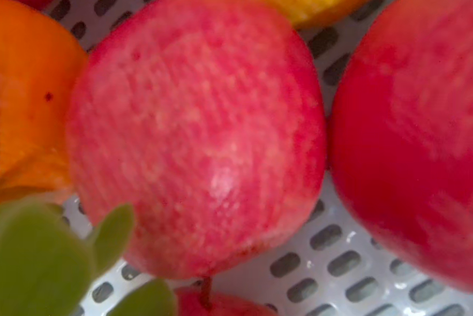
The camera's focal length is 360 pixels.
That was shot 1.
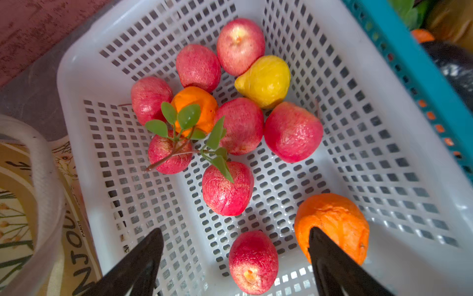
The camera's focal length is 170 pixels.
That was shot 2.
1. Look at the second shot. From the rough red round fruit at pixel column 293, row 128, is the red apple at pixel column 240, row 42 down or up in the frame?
Up.
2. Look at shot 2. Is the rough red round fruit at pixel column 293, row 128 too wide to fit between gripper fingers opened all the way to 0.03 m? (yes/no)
Yes.
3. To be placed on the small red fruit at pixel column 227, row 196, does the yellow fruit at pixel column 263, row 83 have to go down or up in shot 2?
Down.
